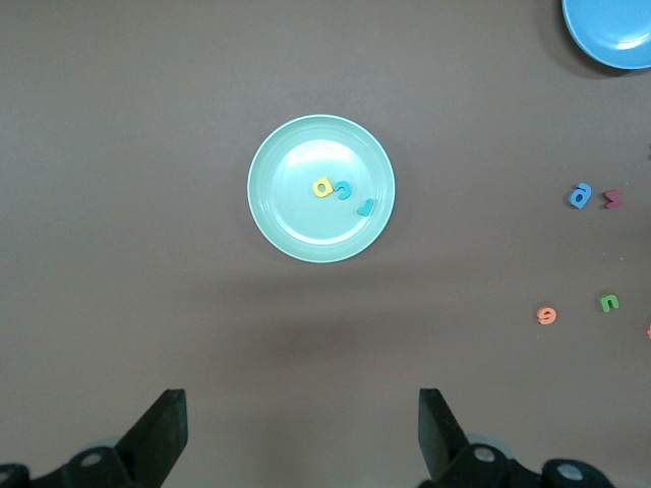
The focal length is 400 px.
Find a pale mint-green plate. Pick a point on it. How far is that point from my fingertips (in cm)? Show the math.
Where the fingertips would meet: pixel (303, 397), depth ~ 16.4 cm
Pale mint-green plate: pixel (312, 228), depth ~ 55.5 cm
Forward = object depth - fingertip depth = 55.5 - 16.4 = 39.1 cm
Right of the fingertips ~ -1.2 cm
Down from the fingertips ~ -9.1 cm
Distance = sqrt(forward**2 + right**2 + down**2) = sqrt(39.1**2 + (-1.2)**2 + (-9.1)**2) = 40.2 cm
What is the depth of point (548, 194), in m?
0.560
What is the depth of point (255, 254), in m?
0.567
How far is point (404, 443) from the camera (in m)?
0.617
